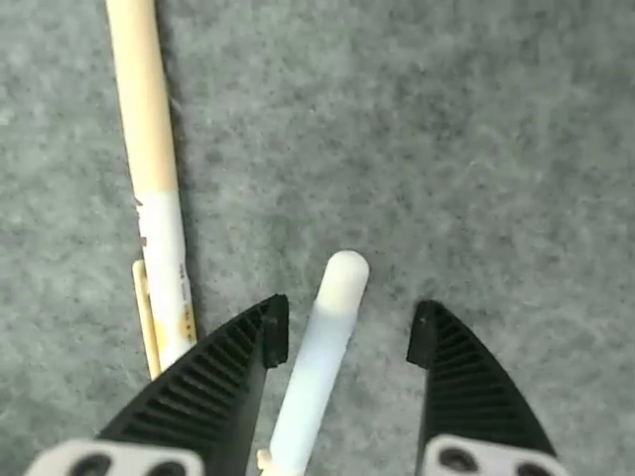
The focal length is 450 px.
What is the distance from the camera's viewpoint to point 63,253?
131mm

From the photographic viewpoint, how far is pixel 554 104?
0.107 m

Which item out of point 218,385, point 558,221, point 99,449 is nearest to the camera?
point 99,449

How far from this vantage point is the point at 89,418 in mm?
142

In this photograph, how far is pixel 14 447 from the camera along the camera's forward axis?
148mm

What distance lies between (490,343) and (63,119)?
13.1cm

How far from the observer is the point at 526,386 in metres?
0.122

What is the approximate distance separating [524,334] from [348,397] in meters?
0.051

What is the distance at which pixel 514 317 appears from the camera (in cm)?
11.8

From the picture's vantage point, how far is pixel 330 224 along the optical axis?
119mm

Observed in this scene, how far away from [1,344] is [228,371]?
9.3 centimetres

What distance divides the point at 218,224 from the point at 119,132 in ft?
0.119

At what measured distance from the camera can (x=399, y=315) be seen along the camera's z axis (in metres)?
0.122

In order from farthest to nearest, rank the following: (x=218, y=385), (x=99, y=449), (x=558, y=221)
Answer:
1. (x=558, y=221)
2. (x=218, y=385)
3. (x=99, y=449)

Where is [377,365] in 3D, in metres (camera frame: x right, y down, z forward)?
(0.014, 0.036, 0.126)

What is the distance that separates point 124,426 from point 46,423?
3.48 inches

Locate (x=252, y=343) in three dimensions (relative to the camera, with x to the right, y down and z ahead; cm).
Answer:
(-1.8, 2.5, 10.5)

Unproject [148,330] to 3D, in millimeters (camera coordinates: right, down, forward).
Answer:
(-50, 26, 126)

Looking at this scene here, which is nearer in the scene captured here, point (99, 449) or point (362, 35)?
point (99, 449)

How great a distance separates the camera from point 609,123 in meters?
0.106

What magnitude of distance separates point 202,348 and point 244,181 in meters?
0.045

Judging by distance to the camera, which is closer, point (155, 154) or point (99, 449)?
point (99, 449)
